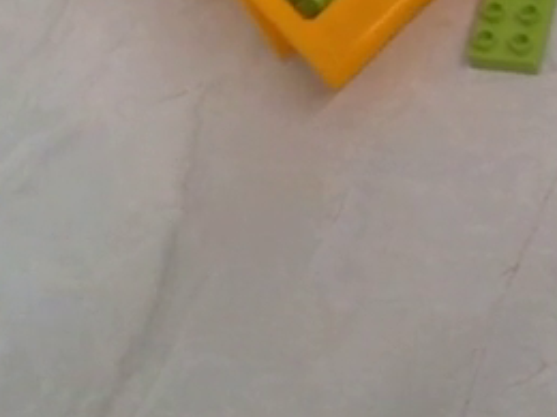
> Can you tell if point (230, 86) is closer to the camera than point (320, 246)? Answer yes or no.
No.
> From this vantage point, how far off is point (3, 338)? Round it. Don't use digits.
Forty centimetres.
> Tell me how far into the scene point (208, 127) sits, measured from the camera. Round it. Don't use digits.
Forty-one centimetres.
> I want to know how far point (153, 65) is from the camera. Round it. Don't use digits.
Forty-four centimetres.
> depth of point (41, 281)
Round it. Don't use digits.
Forty-one centimetres.
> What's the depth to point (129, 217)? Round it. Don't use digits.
Forty-one centimetres.
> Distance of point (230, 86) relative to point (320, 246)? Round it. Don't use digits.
Ten centimetres.
